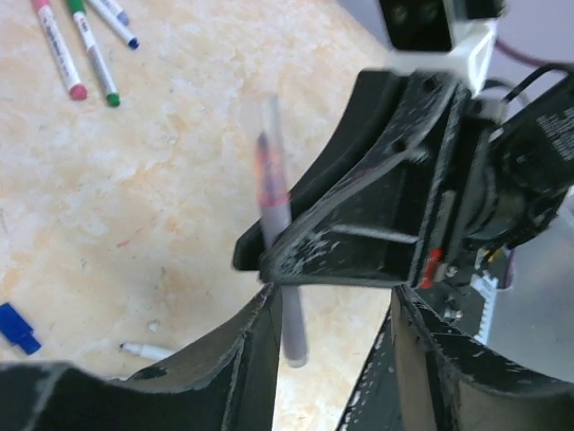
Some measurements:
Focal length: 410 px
How far sideways must you move the gripper to be aligned with the white pen located at column 115, row 24, in centimetres? Round it. 21 cm to the left.
How far forward until the jaws are level with the white pen located at column 115, row 24, in centimetres? Round it. ~33 cm.
teleop check: sideways distance from claw to the blue pen cap located at column 7, row 320, in centimetres? Round it. 20 cm to the left.
